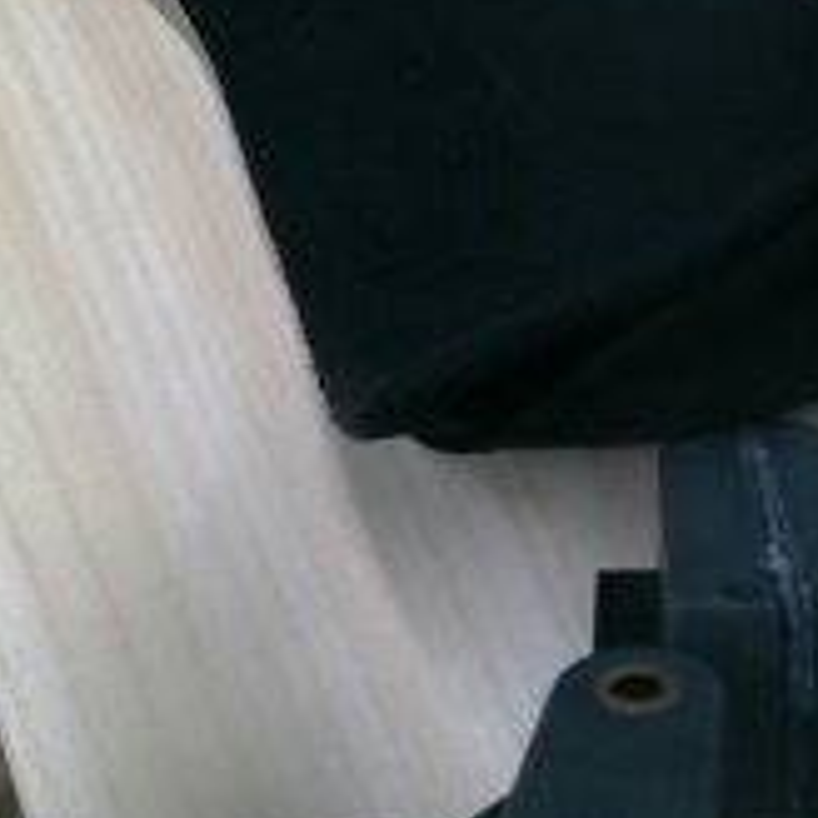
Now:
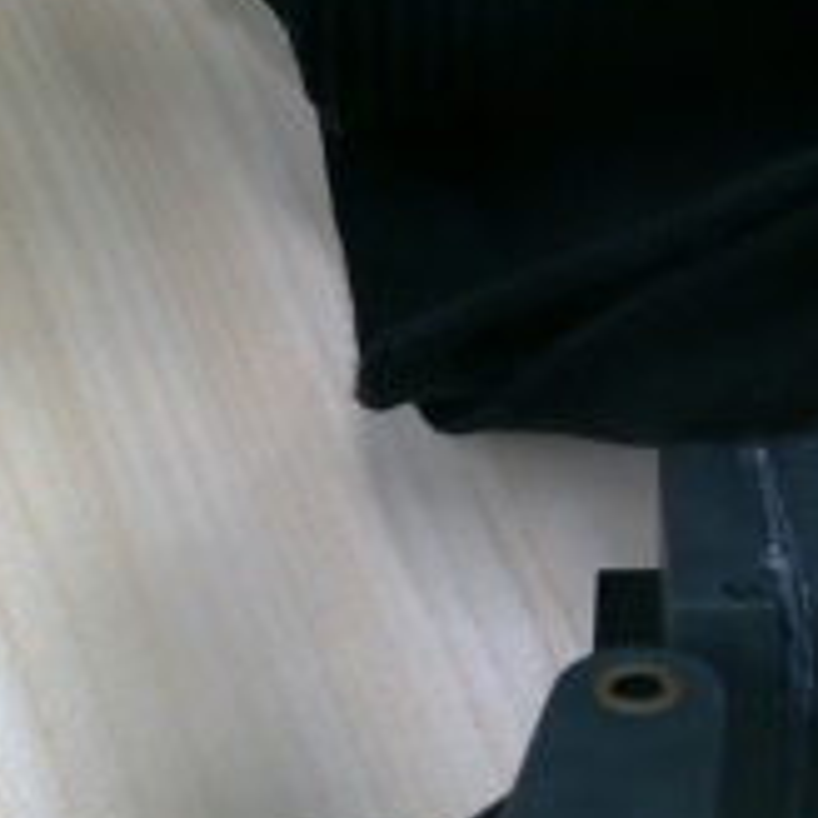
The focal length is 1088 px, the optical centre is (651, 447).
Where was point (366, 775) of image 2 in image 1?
[334, 591]
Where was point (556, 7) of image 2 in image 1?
moved
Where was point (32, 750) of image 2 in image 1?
[23, 575]
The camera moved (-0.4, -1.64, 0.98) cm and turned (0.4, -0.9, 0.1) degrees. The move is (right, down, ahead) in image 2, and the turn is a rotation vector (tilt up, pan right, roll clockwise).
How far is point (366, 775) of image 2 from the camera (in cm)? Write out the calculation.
In image 1: (334, 591)
Lens distortion: small
Without the rotation = (334, 591) rotated by (-0.4, 0.9, -0.1) degrees = (352, 599)
Parallax in y = 599 - 775 = -176 px
Pixels from centre = 599 - 447 = 152 px
Depth = (focal length * move down - pixels from centre * move ahead) / parallax = (1088 * (-1.64) - 152 * 0.98) / (-176) = (-1784.32 - 148.96) / (-176) = -1933.28 / (-176) = 11.0 cm
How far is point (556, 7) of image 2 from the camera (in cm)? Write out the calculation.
In image 1: it moved, so can't triangulate
Depth by eye ≈ 10.5 cm
